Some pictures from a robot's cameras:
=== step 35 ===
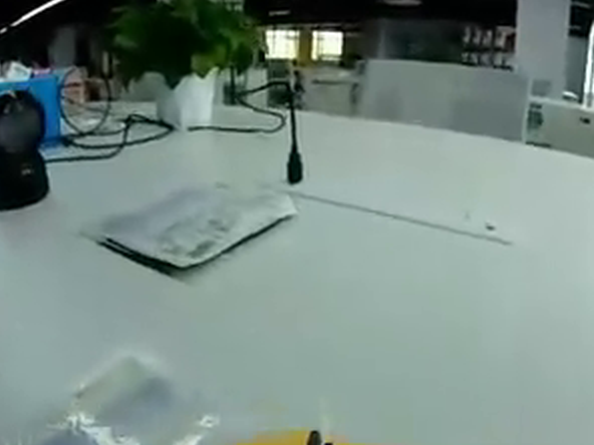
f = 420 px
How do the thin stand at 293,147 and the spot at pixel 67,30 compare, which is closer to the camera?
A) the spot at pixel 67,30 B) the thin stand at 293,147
B
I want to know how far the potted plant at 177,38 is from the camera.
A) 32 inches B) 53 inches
A
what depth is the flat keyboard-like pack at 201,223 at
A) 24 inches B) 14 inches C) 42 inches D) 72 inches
B
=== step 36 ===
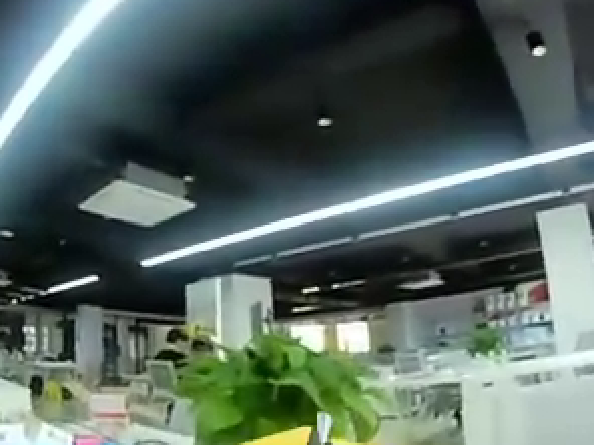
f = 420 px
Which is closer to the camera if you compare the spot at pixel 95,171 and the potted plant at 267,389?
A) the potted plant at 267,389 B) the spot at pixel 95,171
A
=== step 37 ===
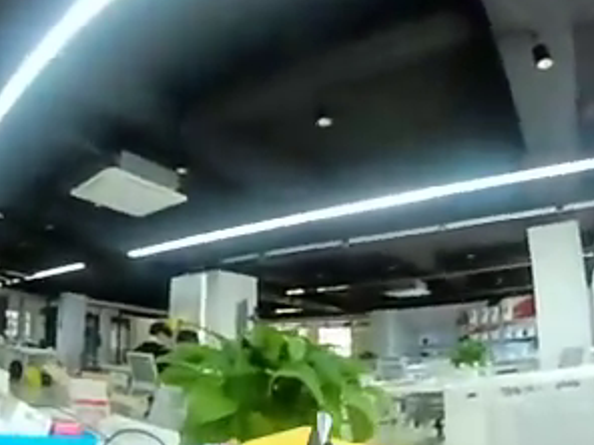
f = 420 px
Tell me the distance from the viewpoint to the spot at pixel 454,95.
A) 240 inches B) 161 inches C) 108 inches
C
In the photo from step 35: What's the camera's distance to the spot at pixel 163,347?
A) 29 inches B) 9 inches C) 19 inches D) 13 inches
B
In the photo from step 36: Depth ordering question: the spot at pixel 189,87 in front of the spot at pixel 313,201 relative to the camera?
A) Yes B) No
A
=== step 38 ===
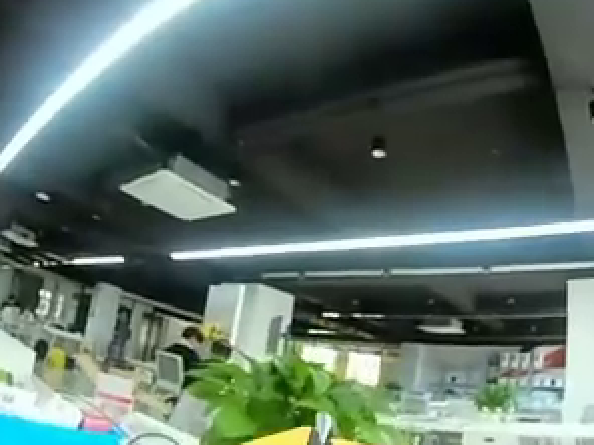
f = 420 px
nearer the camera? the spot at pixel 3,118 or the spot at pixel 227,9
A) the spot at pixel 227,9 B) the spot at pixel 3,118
A
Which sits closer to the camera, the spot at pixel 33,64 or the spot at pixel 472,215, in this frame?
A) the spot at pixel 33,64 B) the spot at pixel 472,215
A
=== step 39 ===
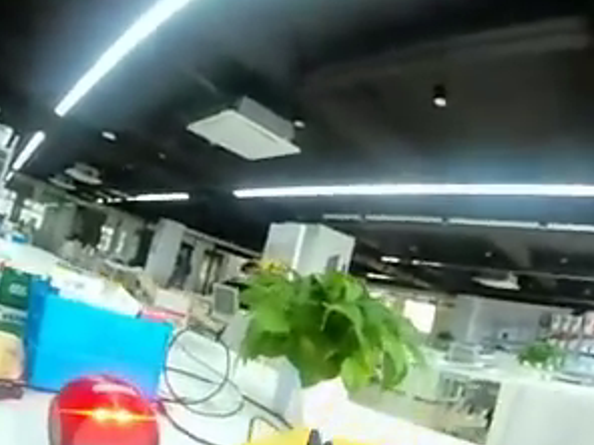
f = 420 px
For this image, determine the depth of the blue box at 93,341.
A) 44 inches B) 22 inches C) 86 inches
B
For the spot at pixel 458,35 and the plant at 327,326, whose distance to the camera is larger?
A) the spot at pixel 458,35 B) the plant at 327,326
A
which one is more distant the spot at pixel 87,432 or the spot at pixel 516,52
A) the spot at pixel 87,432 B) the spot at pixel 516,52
B
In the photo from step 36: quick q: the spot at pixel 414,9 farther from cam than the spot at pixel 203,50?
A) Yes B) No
B
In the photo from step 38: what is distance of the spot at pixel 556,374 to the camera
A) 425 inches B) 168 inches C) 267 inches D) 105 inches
B
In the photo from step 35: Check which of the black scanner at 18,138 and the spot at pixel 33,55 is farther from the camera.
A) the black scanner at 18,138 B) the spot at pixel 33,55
B
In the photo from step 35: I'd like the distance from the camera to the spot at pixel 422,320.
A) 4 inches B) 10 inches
B
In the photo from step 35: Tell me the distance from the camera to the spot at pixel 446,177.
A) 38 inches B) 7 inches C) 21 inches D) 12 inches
C
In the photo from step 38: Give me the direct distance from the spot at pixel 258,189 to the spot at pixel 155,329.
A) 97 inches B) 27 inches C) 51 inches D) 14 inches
A
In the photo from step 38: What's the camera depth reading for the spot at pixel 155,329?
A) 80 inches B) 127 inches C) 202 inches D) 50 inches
C
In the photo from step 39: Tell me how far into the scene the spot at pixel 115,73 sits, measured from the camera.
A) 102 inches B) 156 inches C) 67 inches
B
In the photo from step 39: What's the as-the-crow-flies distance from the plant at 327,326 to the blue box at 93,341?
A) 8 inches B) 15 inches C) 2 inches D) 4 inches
B
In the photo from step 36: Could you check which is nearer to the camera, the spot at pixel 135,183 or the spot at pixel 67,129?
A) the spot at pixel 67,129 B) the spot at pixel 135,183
A
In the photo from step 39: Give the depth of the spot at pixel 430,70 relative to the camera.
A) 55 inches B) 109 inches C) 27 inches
B
